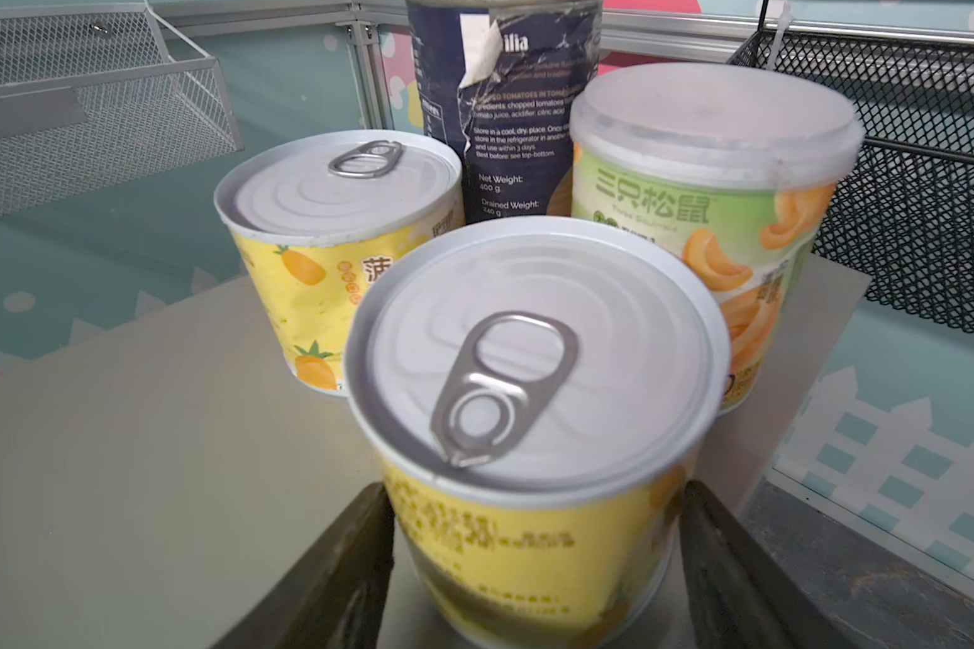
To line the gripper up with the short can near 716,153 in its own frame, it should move 4 cm right and 7 cm up.
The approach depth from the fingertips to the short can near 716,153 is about 3 cm.
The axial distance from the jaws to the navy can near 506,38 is 9 cm.
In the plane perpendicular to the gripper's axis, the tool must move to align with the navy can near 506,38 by 1 cm left and 9 cm up.
